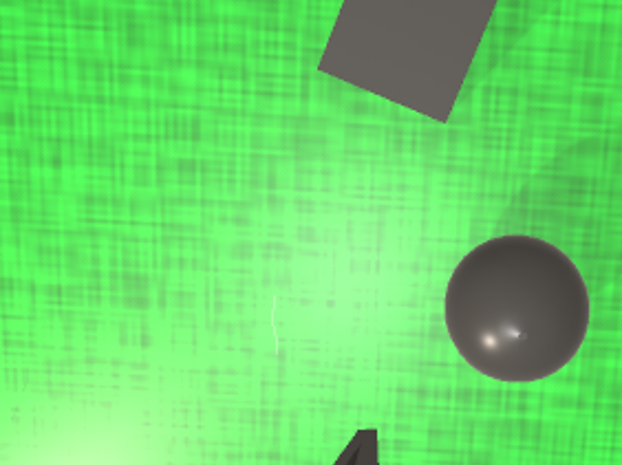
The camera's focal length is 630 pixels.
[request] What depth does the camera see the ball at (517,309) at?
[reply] 15.0 centimeters
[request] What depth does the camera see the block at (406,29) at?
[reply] 14.5 centimeters
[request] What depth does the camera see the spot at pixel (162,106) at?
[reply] 20.0 centimeters
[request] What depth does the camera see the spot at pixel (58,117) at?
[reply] 20.8 centimeters
